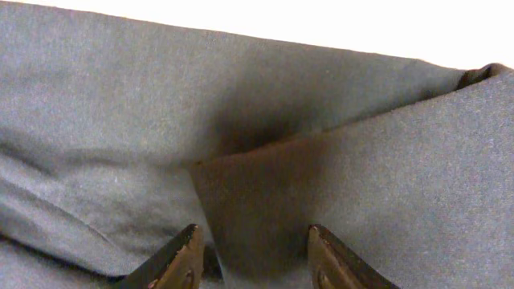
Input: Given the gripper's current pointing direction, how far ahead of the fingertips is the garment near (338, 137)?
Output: 28mm
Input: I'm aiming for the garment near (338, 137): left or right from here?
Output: right
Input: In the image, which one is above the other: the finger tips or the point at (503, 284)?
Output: the finger tips
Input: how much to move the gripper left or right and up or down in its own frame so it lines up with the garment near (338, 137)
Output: 35mm right, 28mm up
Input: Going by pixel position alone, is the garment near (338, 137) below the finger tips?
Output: no
